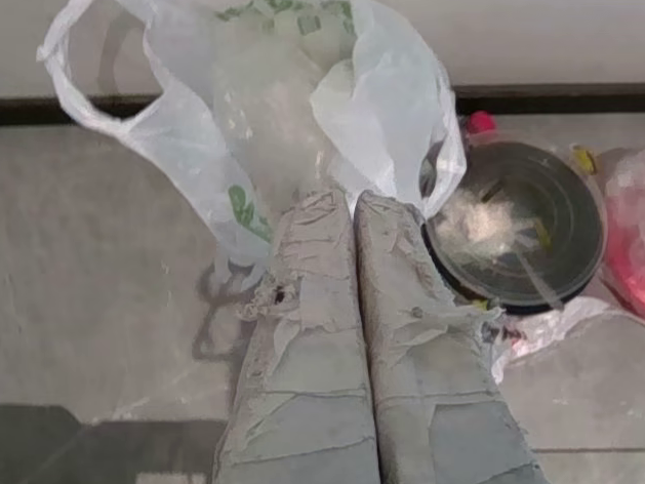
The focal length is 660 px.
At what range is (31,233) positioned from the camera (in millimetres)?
697

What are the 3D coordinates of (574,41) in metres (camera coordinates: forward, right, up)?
(0.658, 0.246, 0.197)

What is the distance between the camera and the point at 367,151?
48.6 cm

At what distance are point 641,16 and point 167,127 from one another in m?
0.449

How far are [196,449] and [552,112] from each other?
1.743ft

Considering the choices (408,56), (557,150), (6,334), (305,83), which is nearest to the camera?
(408,56)

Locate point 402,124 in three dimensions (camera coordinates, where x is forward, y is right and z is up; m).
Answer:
(0.488, 0.057, 0.086)

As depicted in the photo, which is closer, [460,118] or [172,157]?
[172,157]

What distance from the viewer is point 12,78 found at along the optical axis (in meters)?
0.673

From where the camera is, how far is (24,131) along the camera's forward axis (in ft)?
2.414

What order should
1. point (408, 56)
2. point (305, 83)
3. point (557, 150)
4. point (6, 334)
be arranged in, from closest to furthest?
point (408, 56) → point (305, 83) → point (6, 334) → point (557, 150)

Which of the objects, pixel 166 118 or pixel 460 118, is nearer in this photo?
pixel 166 118

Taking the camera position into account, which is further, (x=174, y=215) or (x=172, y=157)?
(x=174, y=215)

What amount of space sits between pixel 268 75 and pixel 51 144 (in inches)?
12.29

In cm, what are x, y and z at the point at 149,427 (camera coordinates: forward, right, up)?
(63.4, -17.1, -18.1)

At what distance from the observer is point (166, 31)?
50.5 cm

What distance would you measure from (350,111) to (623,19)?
0.998 ft

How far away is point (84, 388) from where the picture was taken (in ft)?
2.116

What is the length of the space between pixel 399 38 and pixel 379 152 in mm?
92

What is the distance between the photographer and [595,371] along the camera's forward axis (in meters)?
0.663

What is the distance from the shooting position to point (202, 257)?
0.692 m

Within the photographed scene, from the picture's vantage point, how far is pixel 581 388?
0.658 m

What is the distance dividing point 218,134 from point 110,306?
0.251 m
